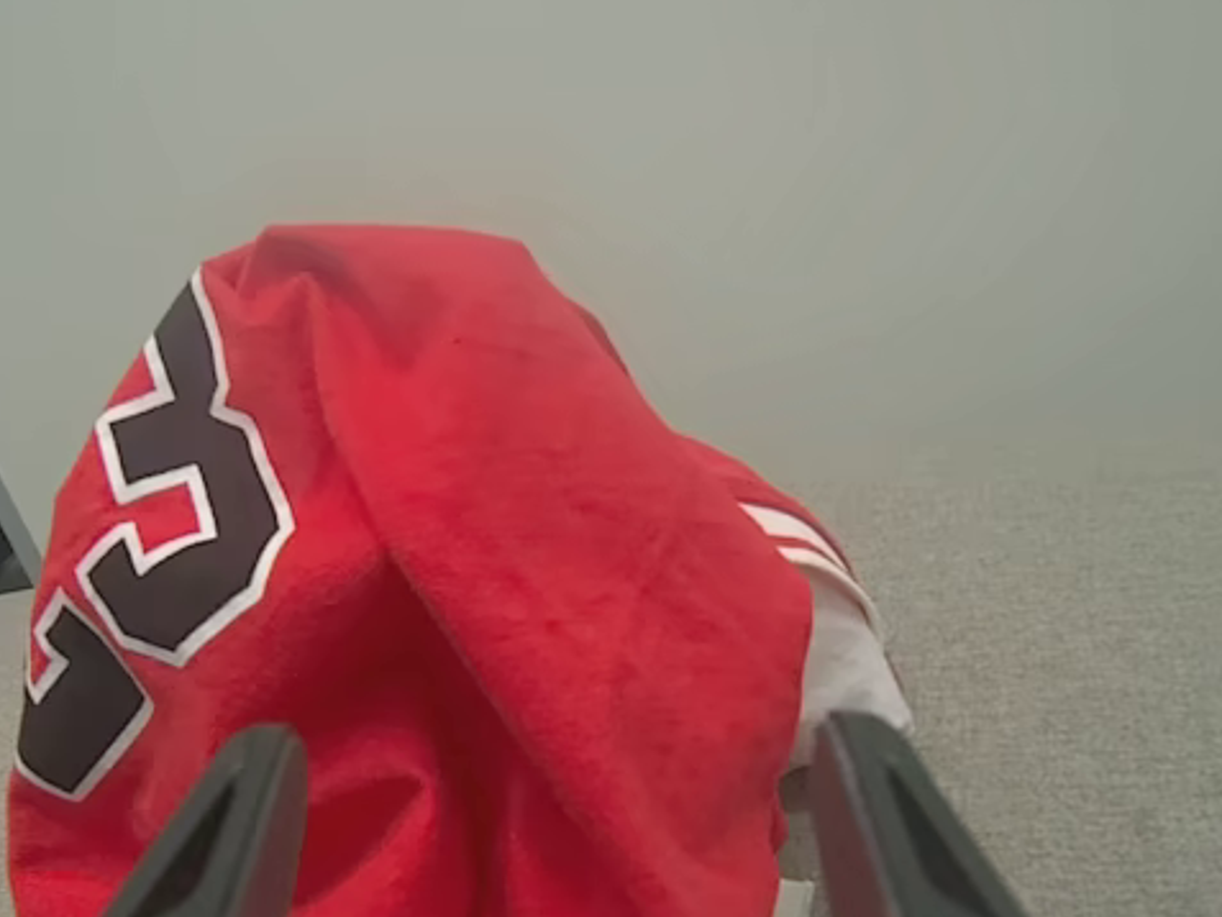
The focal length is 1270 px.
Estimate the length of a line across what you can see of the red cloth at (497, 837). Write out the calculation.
Actual size ≈ 14.6 cm
Edges: (14, 779), (774, 871)
Size in the image = √((774 - 14)² + (871 - 779)²) = 766 px
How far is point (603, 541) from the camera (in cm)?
20.6
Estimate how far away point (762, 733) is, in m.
0.216
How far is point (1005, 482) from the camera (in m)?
0.430
